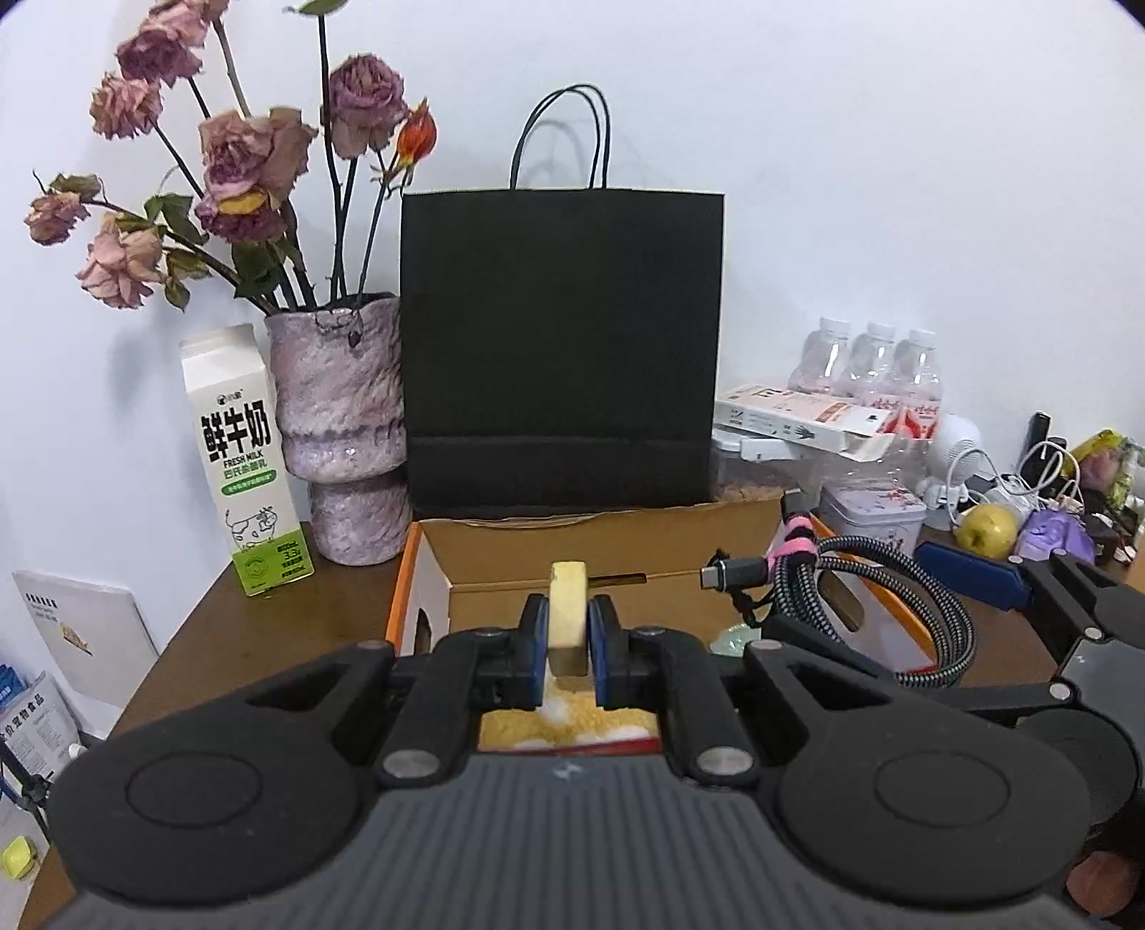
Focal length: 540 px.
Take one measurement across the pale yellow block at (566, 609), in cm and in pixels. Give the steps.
True size ≈ 3.0 cm
Endpoints: (566, 561), (568, 676)
Size in the image = √((568 − 566)² + (676 − 561)²) = 115 px
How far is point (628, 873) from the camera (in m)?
0.041
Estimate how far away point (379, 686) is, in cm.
8.2
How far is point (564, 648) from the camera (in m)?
0.120
